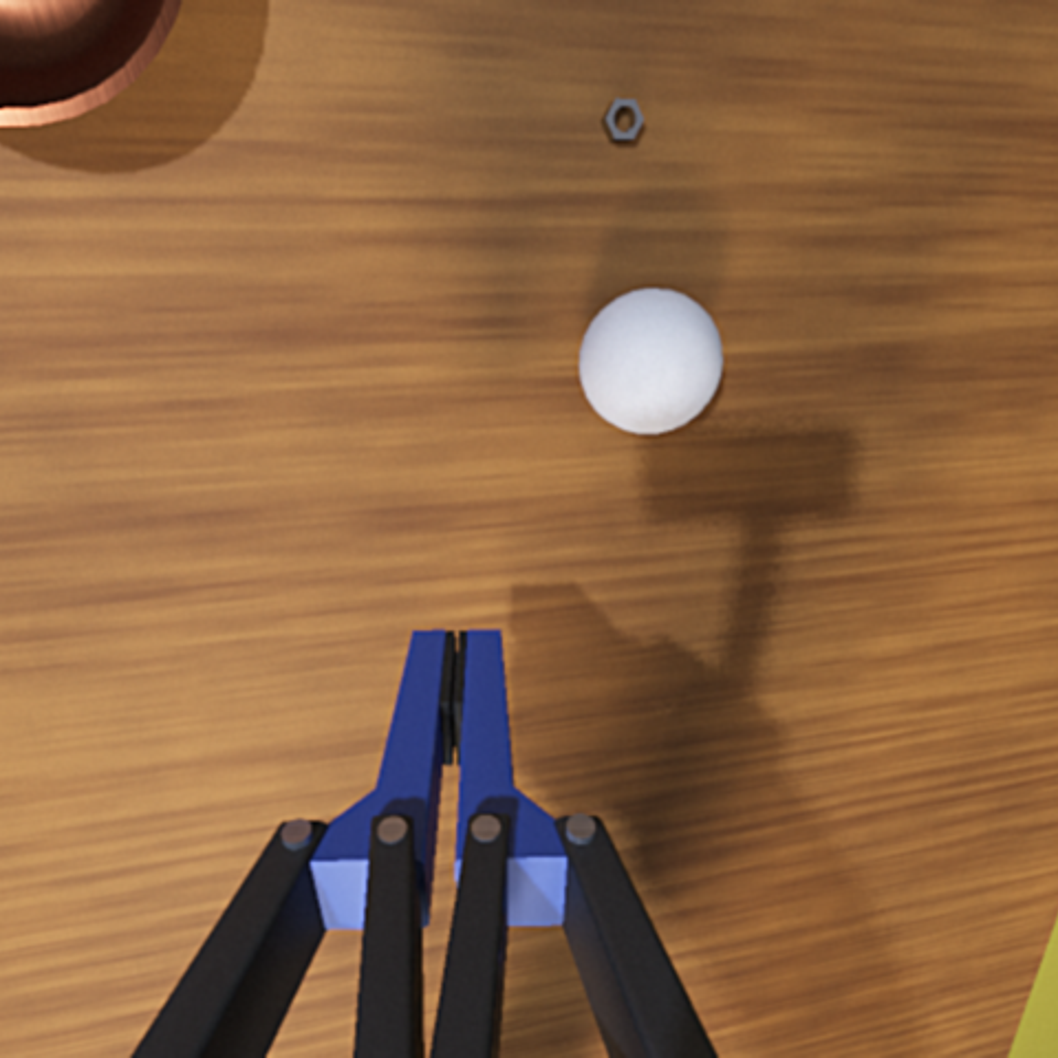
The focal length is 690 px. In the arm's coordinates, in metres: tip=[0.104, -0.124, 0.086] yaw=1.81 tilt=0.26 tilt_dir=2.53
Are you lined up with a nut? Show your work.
Nut: at (629, 111)
Going straight down, the gripper lands at: (428, 550)
Error right in the picture ≈ 0.061 m
Error up in the picture ≈ 0.128 m
Picture right, in the arm's axes = (cos(yaw), sin(yaw)) = (cos(1.81), sin(1.81)) = (-0.237, 0.972)
Picture up, in the arm's axes = (-sin(yaw), cos(yaw)) = (-0.972, -0.237)
Move = error right · picture right + error up · picture up = 0.061 · (-0.237, 0.972) + 0.128 · (-0.972, -0.237) = (-0.139, 0.029) m
New position = tip + move = (0.104, -0.124) + (-0.139, 0.029) = (-0.035, -0.095) m
Distance to move = √((-0.139)² + 0.029²) = 0.142 m
Lined up (within 0.02 m)? 0.142 ≥ 0.02, so no
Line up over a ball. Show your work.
Ball: at (651, 360)
Going straight down, the gripper lands at: (428, 550)
Error right in the picture ≈ 0.057 m
Error up in the picture ≈ 0.064 m
Picture right, in the arm's axes = (cos(yaw), sin(yaw)) = (cos(1.81), sin(1.81)) = (-0.237, 0.972)
Picture up, in the arm's axes = (-sin(yaw), cos(yaw)) = (-0.972, -0.237)
Move = error right · picture right + error up · picture up = 0.057 · (-0.237, 0.972) + 0.064 · (-0.972, -0.237) = (-0.076, 0.040) m
New position = tip + move = (0.104, -0.124) + (-0.076, 0.040) = (0.028, -0.084) m
Distance to move = √((-0.076)² + 0.040²) = 0.086 m
Lined up before moving (within 0.02 m)? 0.086 ≥ 0.02, so no
